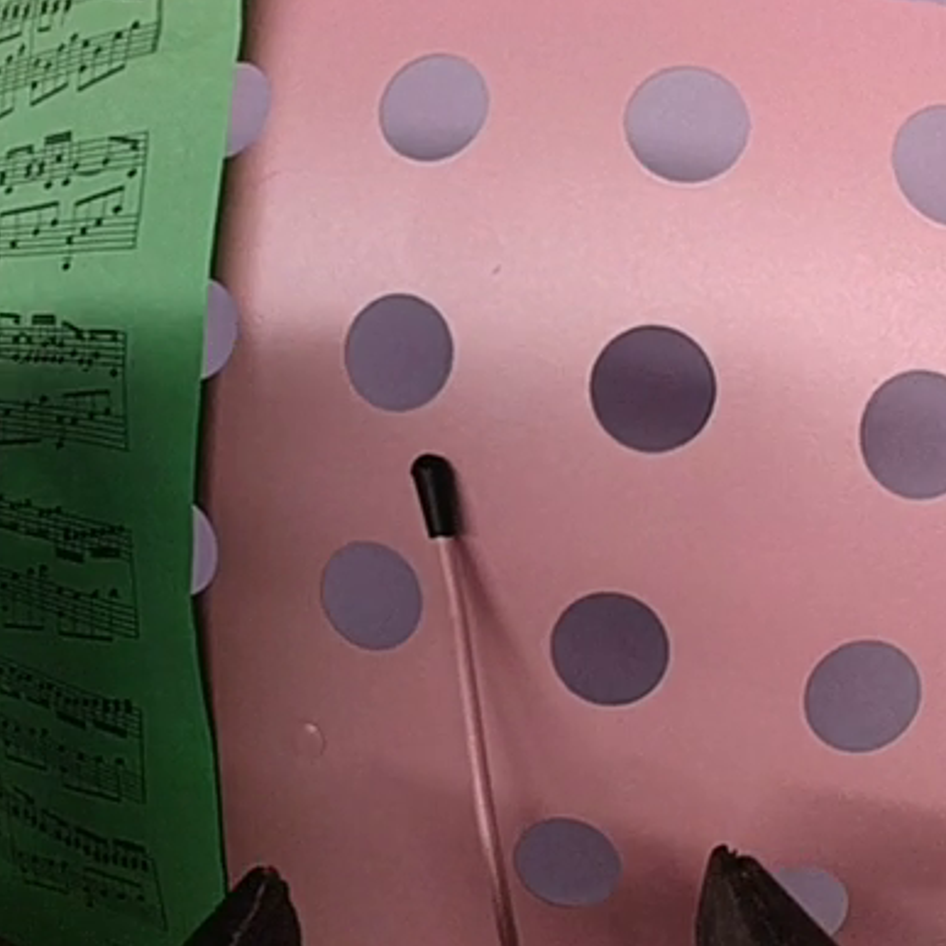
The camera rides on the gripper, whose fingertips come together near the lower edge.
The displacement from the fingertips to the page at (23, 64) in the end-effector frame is 10.8 cm to the left, 10.7 cm up and 11.8 cm forward.
